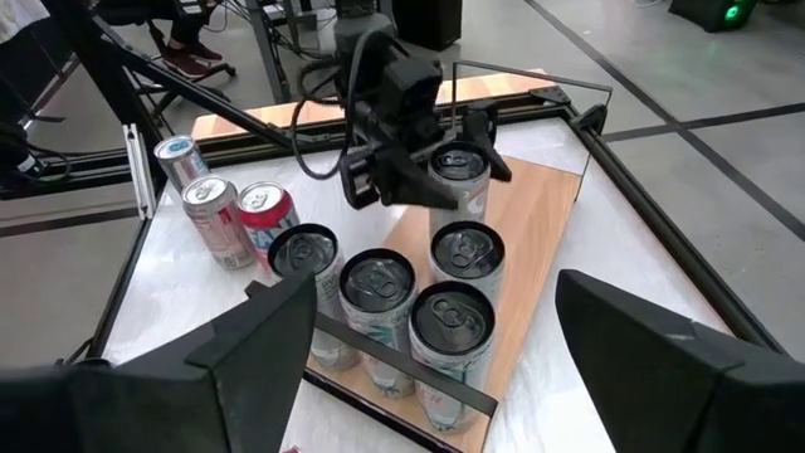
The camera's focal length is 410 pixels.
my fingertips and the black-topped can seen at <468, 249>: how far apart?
7.8 inches
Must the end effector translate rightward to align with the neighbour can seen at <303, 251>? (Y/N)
N
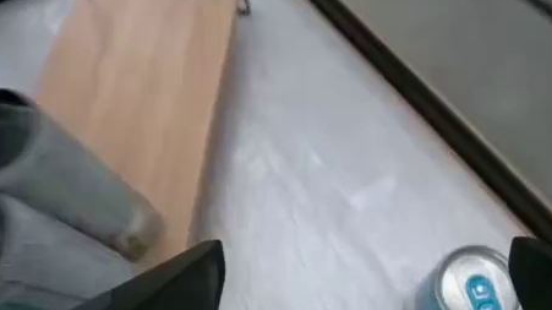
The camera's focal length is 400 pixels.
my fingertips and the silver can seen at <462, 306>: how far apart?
5.7 inches
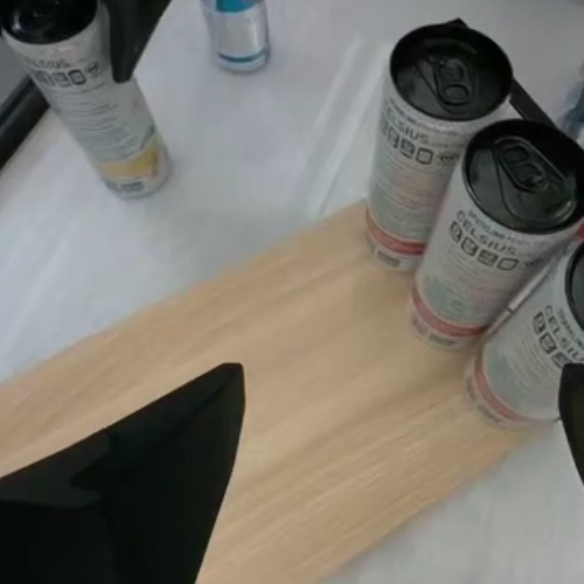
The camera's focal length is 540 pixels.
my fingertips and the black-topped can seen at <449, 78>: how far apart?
6.6 inches
